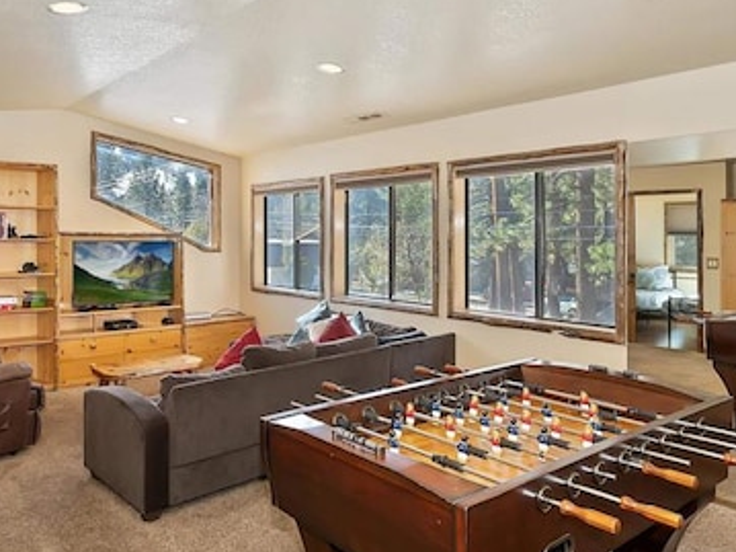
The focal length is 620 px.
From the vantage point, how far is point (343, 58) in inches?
156

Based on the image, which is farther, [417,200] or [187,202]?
[187,202]

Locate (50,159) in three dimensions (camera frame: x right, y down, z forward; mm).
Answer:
(-3232, -1181, 5754)

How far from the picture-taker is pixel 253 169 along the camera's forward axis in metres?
7.55

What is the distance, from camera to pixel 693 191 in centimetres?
834

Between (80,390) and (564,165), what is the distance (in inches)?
185

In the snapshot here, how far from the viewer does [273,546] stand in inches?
120

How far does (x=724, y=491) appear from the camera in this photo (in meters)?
4.05

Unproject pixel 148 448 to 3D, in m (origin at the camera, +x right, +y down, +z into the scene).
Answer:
(-1.17, 0.91, 3.19)

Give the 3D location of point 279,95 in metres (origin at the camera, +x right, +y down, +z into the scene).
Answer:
(-0.73, -1.47, 4.88)

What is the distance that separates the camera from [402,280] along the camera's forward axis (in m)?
6.31

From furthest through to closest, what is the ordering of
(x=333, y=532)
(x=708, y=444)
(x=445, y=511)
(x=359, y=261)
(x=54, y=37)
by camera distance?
1. (x=359, y=261)
2. (x=54, y=37)
3. (x=708, y=444)
4. (x=333, y=532)
5. (x=445, y=511)

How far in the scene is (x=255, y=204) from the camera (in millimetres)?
7579

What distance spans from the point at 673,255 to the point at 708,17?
21.9 ft

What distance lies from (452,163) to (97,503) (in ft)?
12.8

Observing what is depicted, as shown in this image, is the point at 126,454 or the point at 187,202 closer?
the point at 126,454

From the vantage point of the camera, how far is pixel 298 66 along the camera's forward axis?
13.5ft

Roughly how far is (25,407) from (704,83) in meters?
4.89

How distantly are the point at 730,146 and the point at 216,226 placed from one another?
16.9 ft

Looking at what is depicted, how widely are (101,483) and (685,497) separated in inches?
117

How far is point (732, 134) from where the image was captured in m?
4.33

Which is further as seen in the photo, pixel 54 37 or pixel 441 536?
pixel 54 37

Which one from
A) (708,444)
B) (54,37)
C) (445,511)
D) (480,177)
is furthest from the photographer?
(480,177)
